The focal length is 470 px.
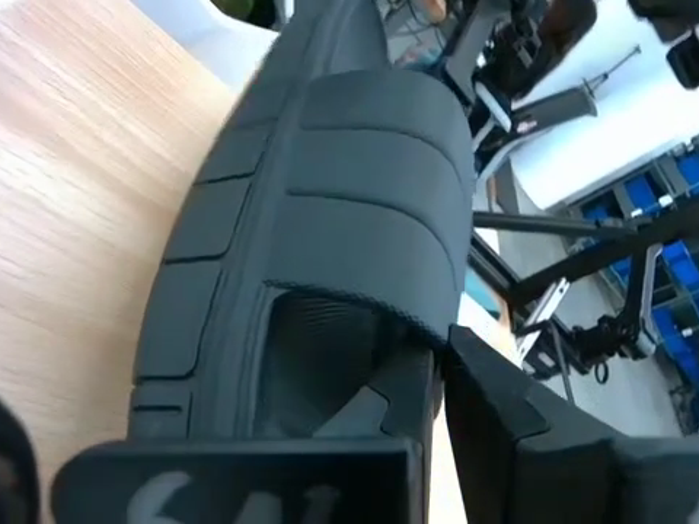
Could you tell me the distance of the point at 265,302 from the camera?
103 millimetres

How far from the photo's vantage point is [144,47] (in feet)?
0.71

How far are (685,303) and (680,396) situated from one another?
118.0 centimetres

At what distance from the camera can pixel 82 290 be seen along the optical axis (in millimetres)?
148

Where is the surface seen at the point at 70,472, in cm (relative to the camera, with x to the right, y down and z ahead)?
(-2.0, 1.5, 3.6)

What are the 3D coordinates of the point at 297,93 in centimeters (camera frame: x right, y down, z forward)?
(-1.4, -4.8, 13.8)

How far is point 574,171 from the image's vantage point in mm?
5088

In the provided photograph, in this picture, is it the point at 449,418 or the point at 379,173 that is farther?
the point at 379,173

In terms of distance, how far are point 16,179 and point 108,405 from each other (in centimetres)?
7.3

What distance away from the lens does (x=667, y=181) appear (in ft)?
15.62

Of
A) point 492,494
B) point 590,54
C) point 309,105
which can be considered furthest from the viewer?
point 590,54

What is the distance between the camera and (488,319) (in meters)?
0.35

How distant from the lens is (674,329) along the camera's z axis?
5.72 m

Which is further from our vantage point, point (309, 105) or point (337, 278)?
point (309, 105)

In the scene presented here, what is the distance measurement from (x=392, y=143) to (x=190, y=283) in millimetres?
59

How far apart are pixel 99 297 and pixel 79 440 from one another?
0.04 metres

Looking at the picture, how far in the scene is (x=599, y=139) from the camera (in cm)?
485.1

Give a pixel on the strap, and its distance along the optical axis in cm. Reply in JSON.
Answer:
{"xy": [364, 173], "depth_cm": 11.4}
